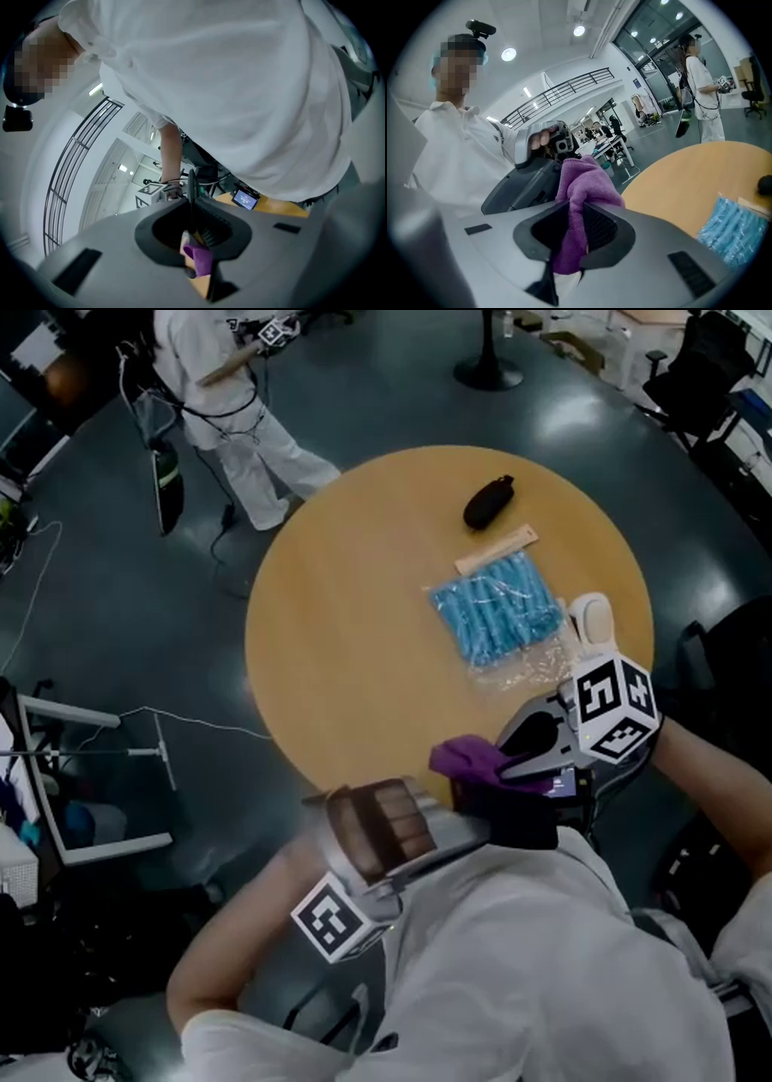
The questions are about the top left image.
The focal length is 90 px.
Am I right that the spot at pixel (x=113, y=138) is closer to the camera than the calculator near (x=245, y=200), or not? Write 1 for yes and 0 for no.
0

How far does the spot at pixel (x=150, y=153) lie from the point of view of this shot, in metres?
around 2.17 metres

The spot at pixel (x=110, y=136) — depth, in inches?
around 70 inches

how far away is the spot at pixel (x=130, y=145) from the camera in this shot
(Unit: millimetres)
around 1982 millimetres

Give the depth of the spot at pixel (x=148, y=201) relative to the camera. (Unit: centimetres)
around 18 centimetres

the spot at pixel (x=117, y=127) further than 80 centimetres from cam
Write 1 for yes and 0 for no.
1

